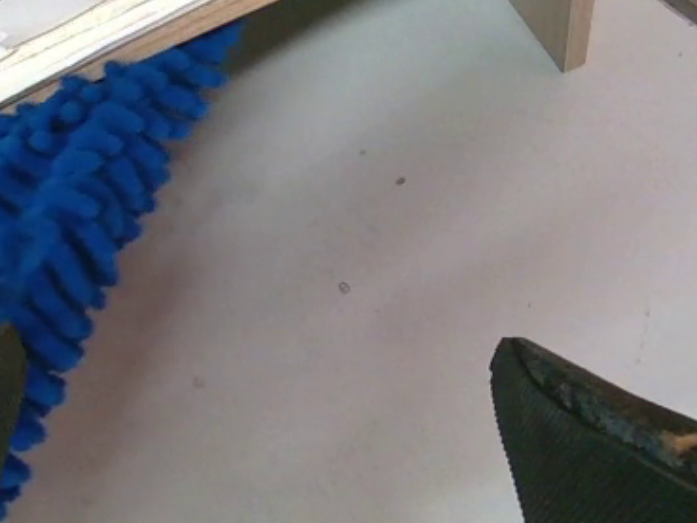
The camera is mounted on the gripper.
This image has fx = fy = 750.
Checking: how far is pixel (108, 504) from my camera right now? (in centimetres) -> 31.0 cm.
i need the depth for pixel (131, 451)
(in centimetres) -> 32.0 cm.
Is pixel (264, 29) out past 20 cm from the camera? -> Yes.
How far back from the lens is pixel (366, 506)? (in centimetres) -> 29.6 cm.
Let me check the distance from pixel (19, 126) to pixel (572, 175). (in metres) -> 0.235 m.
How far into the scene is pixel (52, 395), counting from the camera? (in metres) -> 0.227 m.
